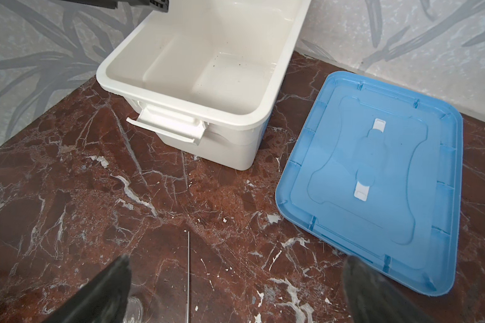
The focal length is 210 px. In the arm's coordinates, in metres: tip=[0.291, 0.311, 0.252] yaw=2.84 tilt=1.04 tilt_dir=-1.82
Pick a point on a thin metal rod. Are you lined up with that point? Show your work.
Thin metal rod: at (188, 231)
Going straight down, the gripper lands at: (246, 282)
Offset right in the image ≈ -0.089 m
Offset up in the image ≈ 0.066 m
Image right, in the arm's axes = (cos(yaw), sin(yaw)) = (cos(2.84), sin(2.84)) = (-0.955, 0.297)
Image up, in the arm's axes = (-sin(yaw), cos(yaw)) = (-0.297, -0.955)
Move = offset right × image right + offset up × image up = -0.089 × (-0.955, 0.297) + 0.066 × (-0.297, -0.955) = (0.065, -0.089) m
Target = tip + move = (0.291, 0.311) + (0.065, -0.089) = (0.356, 0.222) m
Distance to move = √(0.065² + (-0.089)²) = 0.110 m
Lined up (within 0.02 m)? 0.110 ≥ 0.02, so no
